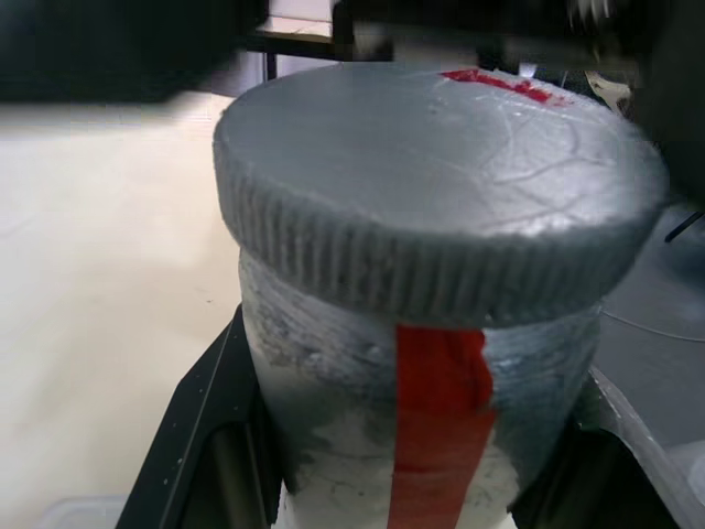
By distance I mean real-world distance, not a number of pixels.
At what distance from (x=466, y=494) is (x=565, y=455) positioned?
0.01m

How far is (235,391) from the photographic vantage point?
0.06 meters

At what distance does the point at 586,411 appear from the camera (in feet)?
0.20

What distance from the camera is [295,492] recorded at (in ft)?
0.22

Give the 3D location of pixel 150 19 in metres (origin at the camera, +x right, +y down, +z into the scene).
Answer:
(-0.029, -0.035, 0.061)

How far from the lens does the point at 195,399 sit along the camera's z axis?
6.1 cm

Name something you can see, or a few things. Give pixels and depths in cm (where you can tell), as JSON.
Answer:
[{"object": "grey ribbed lid", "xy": [441, 189]}, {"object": "jar", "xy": [331, 365], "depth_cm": 5.4}]

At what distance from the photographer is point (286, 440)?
6.2 centimetres

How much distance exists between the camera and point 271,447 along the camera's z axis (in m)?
0.07

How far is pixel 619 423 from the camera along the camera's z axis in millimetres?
59

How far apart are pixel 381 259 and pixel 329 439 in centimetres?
2.6

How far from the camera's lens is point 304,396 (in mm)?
56

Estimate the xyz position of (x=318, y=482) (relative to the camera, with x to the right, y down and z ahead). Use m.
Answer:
(-0.005, 0.032, 0.063)

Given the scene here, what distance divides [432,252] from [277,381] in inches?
1.08
